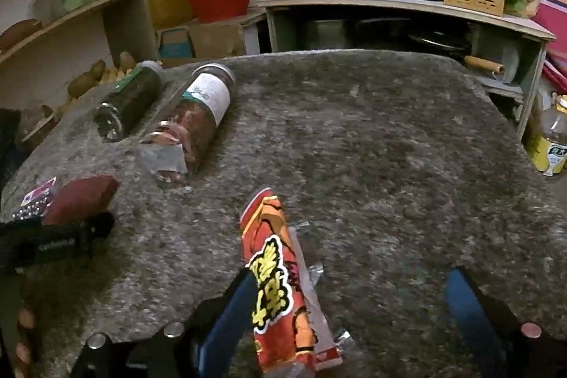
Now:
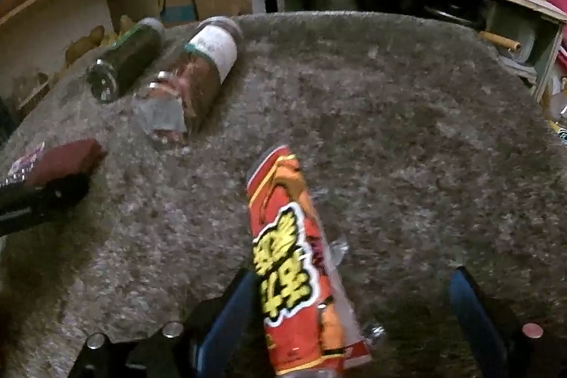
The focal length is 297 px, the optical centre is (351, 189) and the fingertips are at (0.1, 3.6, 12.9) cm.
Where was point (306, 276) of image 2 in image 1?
[284, 292]
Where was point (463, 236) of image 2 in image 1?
[425, 258]
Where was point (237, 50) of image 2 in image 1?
[230, 95]
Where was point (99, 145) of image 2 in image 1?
[116, 181]
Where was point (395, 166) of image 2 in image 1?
[367, 199]
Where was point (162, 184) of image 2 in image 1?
[168, 219]
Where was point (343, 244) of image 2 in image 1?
[319, 268]
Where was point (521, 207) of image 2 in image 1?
[483, 229]
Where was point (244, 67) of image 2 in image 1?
[236, 110]
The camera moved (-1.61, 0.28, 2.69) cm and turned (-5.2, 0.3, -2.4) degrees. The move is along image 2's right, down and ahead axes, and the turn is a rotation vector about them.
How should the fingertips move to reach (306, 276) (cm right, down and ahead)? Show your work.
Same point in image 1: (284, 292)
Lens distortion: too large to triangulate
Estimated depth ≈ 9.6 cm
Right of the camera = (x - centre x) · depth / focal length = (306 - 351) · 9.6 / 297 = -1.5 cm
Down from the camera = (y - centre y) · depth / focal length = (276 - 189) · 9.6 / 297 = 2.8 cm
From the fingertips = (right, down, depth) - fingertips = (-1.5, 2.8, 9.6) - (0.1, 3.6, 12.9) = (-1.6, -0.8, -3.3) cm
Between the fingers? maybe
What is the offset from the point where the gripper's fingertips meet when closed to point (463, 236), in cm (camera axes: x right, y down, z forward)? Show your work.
Same point in image 1: (425, 258)
Lens distortion: too large to triangulate
Estimated depth ≈ 14.1 cm
Right of the camera ≈ 5.6 cm
Down from the camera ≈ 2.4 cm
From the fingertips = (right, down, depth) - fingertips = (5.6, 2.4, 14.1) - (0.1, 3.6, 12.9) = (5.5, -1.2, 1.2) cm
Between the fingers? no
